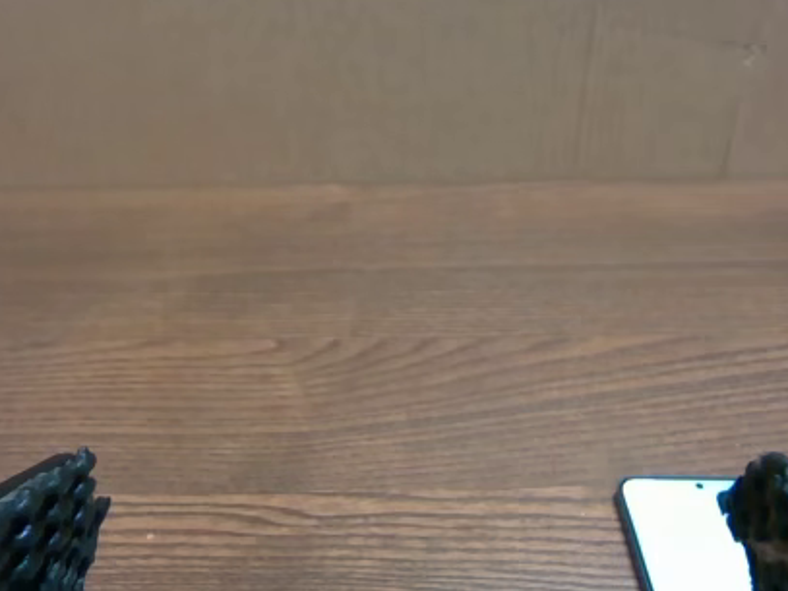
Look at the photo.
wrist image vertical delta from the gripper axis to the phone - down by 6.0 inches
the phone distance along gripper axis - 4.4 inches
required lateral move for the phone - right
